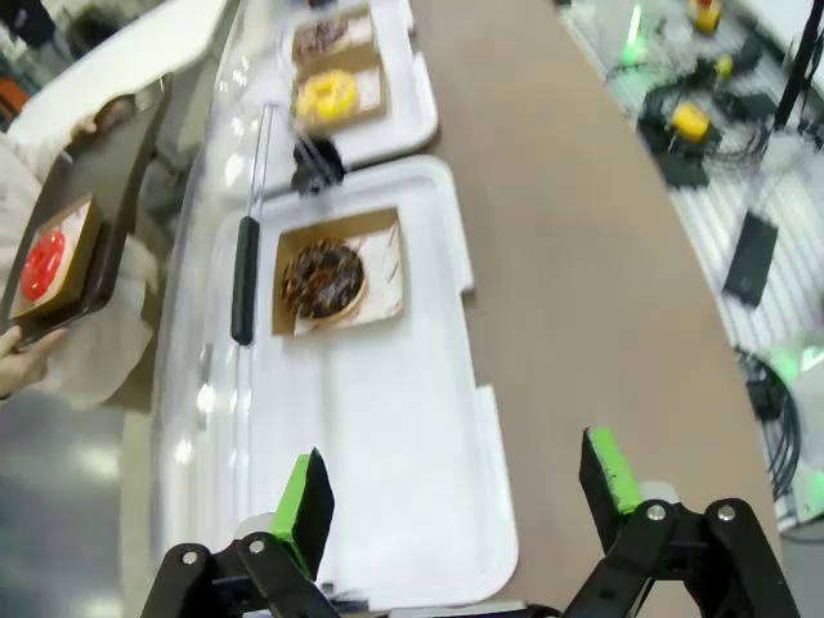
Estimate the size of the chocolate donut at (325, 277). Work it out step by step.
True span ≈ 9.0 cm
Edge pixels: (284, 299), (361, 261)
Span in the image = sqrt((361 - 284)^2 + (299 - 261)^2) = 86 px
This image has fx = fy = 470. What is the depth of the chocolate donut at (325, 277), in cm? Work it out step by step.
Depth = focal length * true span / span in the image = 470 * 9.0 / 86 = 49.2 cm
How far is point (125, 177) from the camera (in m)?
0.464
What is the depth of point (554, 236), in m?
0.472
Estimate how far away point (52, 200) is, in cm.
51.0
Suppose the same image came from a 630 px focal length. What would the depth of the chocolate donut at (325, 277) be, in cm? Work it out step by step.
Depth = focal length * true span / span in the image = 630 * 9.0 / 86 = 65.9 cm
